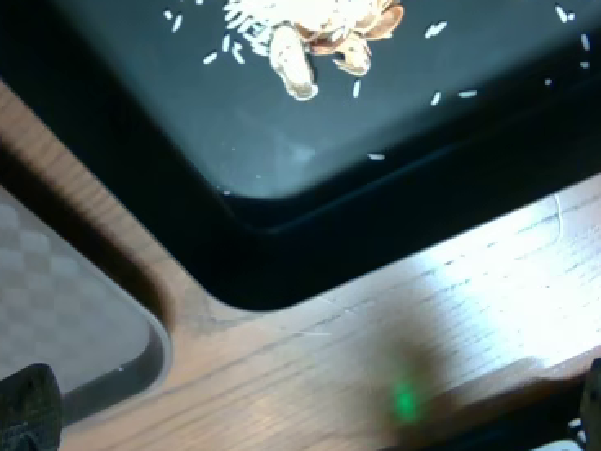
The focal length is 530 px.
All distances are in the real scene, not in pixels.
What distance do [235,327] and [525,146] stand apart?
169mm

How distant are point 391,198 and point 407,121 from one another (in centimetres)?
3.1

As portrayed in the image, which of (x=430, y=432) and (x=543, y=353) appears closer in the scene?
(x=543, y=353)

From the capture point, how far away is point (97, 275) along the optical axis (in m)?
0.25

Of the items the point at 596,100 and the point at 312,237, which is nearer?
the point at 596,100

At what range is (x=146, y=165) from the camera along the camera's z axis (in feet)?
0.65

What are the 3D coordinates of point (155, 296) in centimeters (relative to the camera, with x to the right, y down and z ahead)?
(-7.3, 3.6, 26.9)

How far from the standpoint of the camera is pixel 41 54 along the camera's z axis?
172 mm

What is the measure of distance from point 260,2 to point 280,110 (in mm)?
41

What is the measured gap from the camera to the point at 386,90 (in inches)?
7.79

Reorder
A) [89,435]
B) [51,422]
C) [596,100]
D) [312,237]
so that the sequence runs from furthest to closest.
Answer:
[89,435]
[312,237]
[596,100]
[51,422]

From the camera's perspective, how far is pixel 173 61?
0.631ft

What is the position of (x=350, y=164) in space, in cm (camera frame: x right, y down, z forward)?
(2.1, -2.5, 21.8)

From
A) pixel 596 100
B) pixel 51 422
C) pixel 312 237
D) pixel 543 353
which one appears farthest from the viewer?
pixel 543 353

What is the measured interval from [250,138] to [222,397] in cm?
17.7

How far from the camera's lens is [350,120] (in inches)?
8.09

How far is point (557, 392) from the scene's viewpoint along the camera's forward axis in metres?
0.31

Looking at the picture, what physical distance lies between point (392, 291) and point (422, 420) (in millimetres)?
116

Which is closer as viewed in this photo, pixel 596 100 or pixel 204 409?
pixel 596 100

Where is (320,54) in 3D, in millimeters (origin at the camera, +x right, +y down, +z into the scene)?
(7, -61, 189)

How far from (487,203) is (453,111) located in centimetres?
4.0

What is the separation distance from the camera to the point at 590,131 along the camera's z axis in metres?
0.18

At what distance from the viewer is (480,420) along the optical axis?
331 mm
